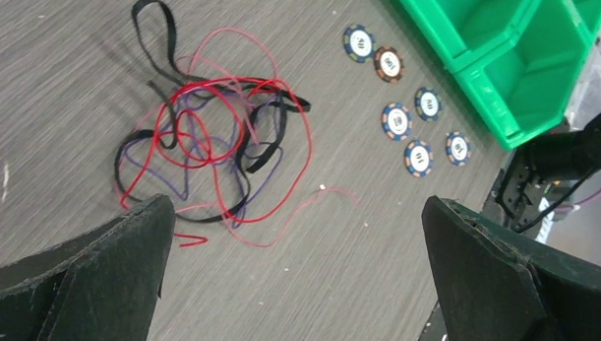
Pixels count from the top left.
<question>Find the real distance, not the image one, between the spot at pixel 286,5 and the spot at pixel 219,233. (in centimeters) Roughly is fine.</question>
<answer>21 cm</answer>
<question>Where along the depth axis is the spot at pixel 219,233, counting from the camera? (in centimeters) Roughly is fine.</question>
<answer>34 cm</answer>
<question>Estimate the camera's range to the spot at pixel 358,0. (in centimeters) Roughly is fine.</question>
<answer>43 cm</answer>
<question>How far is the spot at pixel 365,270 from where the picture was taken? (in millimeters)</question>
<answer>415 mm</answer>
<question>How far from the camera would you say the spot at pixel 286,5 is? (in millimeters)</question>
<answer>389 mm</answer>
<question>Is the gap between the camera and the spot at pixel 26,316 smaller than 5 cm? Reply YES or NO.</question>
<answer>NO</answer>
